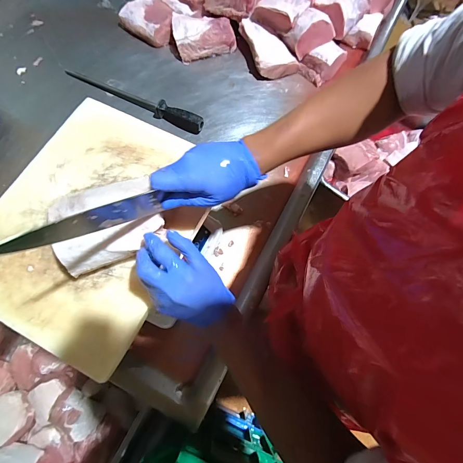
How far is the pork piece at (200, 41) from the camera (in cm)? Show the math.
Opposite edges: (172, 36), (235, 36)
Real size ≈ 17.2 cm
Size in the image = 235 - 172 = 63 px
Focal length ≈ 290 px
Distance = focal length · real size / size in the image = 290 · 17.2 / 63 = 79.2 cm
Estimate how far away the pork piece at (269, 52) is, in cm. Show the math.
Opposite edges: (243, 18), (288, 75)
Real size ≈ 19.6 cm
Size in the image = √((288 - 243)² + (75 - 18)²) = 73 px
Distance = focal length · real size / size in the image = 290 · 19.6 / 73 = 77.9 cm
